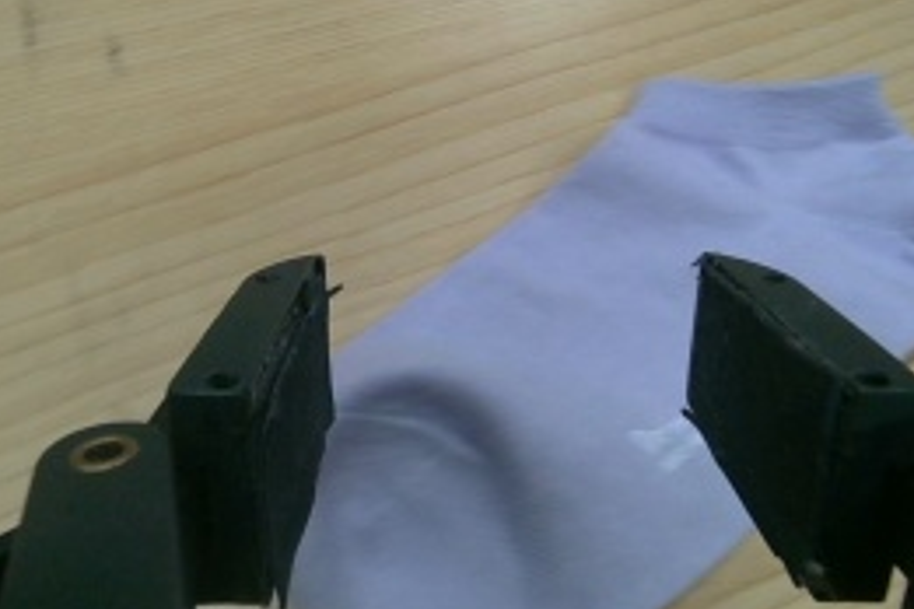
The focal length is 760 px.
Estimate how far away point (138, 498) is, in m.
0.061
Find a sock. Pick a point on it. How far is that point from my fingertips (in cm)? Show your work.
Where the fingertips would meet: pixel (503, 313), depth ≈ 11.2 cm
Sock: pixel (530, 509), depth ≈ 13.9 cm
Forward = object depth − fingertip depth = 13.9 − 11.2 = 2.7 cm
Right of the fingertips ≈ 0.8 cm
Down from the fingertips ≈ 3.8 cm
Distance = √(forward² + right² + down²) = √(2.7² + 0.8² + 3.8²) = 4.7 cm
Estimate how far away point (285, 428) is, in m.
0.079
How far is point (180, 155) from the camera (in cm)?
18.4
